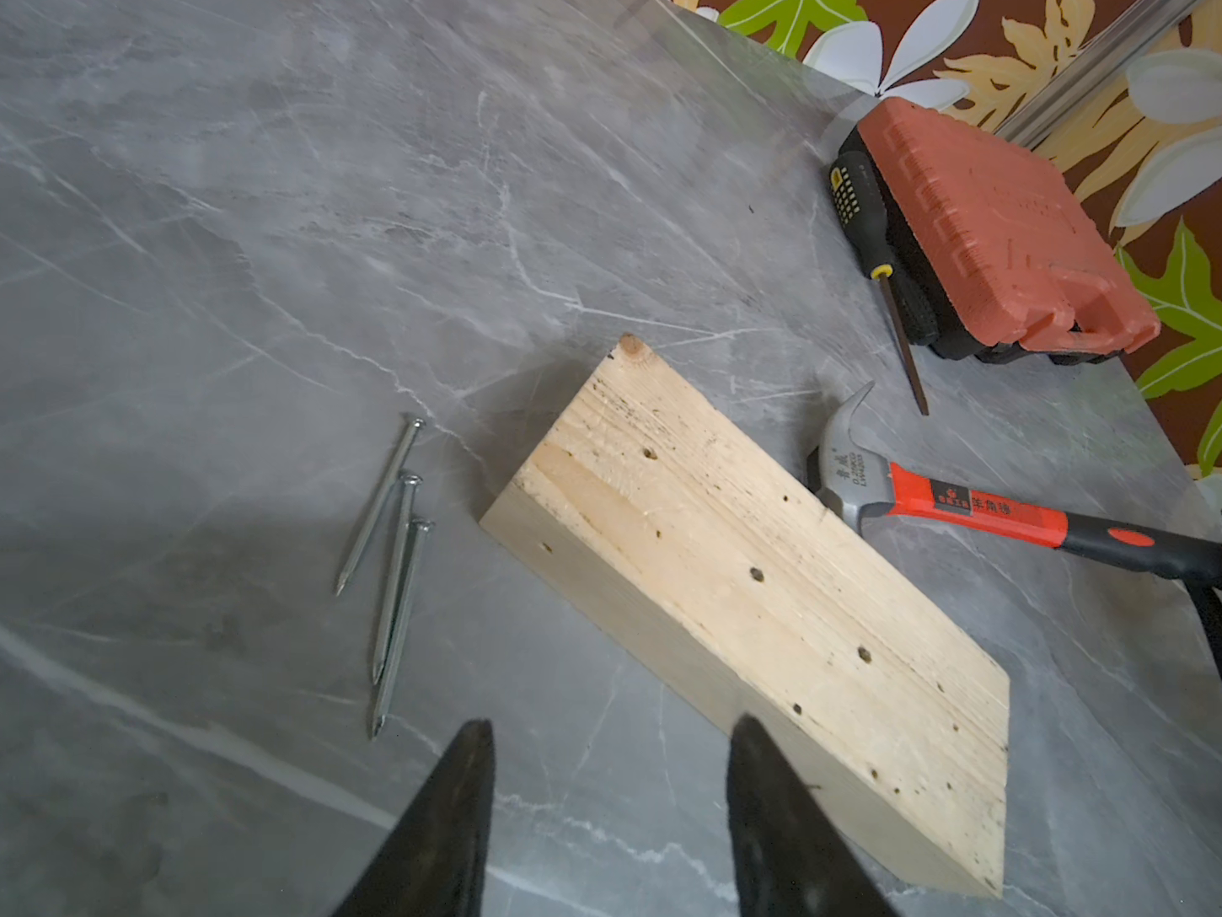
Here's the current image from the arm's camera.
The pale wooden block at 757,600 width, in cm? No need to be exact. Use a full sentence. The real width of the pale wooden block at 757,600 is roughly 9 cm.
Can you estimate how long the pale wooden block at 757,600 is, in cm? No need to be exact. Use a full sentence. The maximum extent of the pale wooden block at 757,600 is roughly 20 cm.
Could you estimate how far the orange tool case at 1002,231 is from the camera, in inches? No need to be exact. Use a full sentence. The range from the camera to the orange tool case at 1002,231 is 16 in.
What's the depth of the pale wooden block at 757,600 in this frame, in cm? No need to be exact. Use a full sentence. Looking through the camera, the pale wooden block at 757,600 is about 19 cm away.
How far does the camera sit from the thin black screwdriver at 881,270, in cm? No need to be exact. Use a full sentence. In this image, the depth of the thin black screwdriver at 881,270 is roughly 39 cm.
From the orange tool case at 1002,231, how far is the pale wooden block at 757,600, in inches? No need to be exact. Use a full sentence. The Euclidean distance from the orange tool case at 1002,231 to the pale wooden block at 757,600 measures 14 in.
